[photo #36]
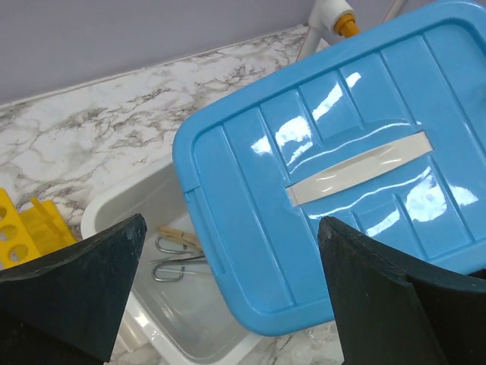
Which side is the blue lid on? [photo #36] right
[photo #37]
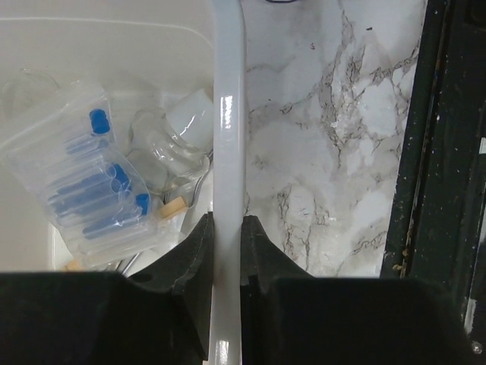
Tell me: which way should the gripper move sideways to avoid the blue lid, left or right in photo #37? right
